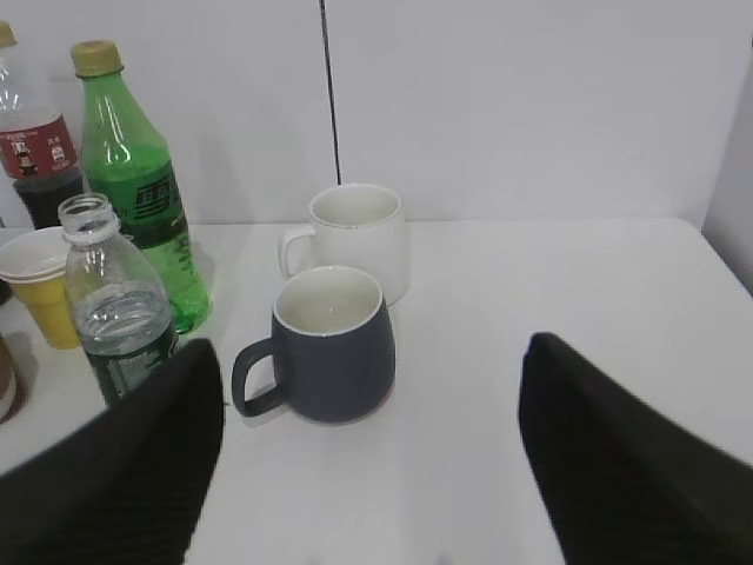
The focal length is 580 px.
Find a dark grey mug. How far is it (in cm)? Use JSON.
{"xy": [331, 346], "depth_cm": 36.8}
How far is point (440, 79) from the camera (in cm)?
55.2
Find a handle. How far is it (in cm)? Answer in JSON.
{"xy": [267, 400], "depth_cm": 40.3}
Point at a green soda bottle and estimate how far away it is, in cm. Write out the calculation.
Position in the image: (126, 155)
Endpoints: (87, 41), (184, 332)
Span in the image = √((184 - 87)² + (332 - 41)²) = 307 px
Actual span ≈ 23.4 cm
Distance = focal length · actual span / span in the image = 580 · 23.4 / 307 = 44.2 cm
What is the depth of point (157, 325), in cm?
37.8
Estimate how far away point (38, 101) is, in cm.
51.9
